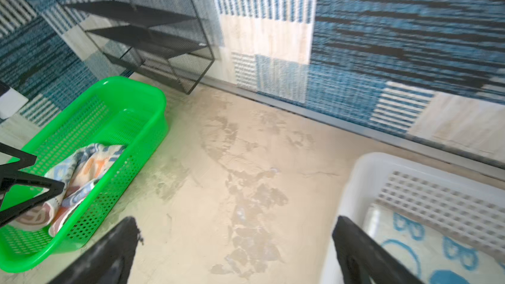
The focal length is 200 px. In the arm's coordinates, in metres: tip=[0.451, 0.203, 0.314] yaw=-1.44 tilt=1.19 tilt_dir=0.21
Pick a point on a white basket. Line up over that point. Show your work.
White basket: at (387, 169)
Where the gripper would land: (270, 281)
Offset right in the picture ≈ 0.184 m
Offset up in the picture ≈ 0.109 m
Picture right, in the arm's axes = (cos(yaw), sin(yaw)) = (cos(-1.44), sin(-1.44)) = (0.130, -0.991)
Picture up, in the arm's axes = (-sin(yaw), cos(yaw)) = (0.991, 0.130)
Move = offset right × picture right + offset up × picture up = 0.184 × (0.130, -0.991) + 0.109 × (0.991, 0.130) = (0.132, -0.168) m
Goal = tip + move = (0.451, 0.203) + (0.132, -0.168) = (0.583, 0.035) m
Distance to move = √(0.132² + (-0.168)²) = 0.214 m
Lined up before moving (within 0.02 m)? 0.214 ≥ 0.02, so no
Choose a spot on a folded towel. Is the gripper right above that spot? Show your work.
Folded towel: at (437, 258)
Where the gripper would land: (270, 281)
Offset right in the picture ≈ 0.224 m
Offset up in the picture ≈ 0.016 m
Picture right, in the arm's axes = (cos(yaw), sin(yaw)) = (cos(-1.44), sin(-1.44)) = (0.130, -0.991)
Picture up, in the arm's axes = (-sin(yaw), cos(yaw)) = (0.991, 0.130)
Move = offset right × picture right + offset up × picture up = 0.224 × (0.130, -0.991) + 0.016 × (0.991, 0.130) = (0.045, -0.220) m
Goal = tip + move = (0.451, 0.203) + (0.045, -0.220) = (0.496, -0.017) m
Distance to move = √(0.045² + (-0.220)²) = 0.225 m
Lined up (within 0.02 m)? 0.225 ≥ 0.02, so no
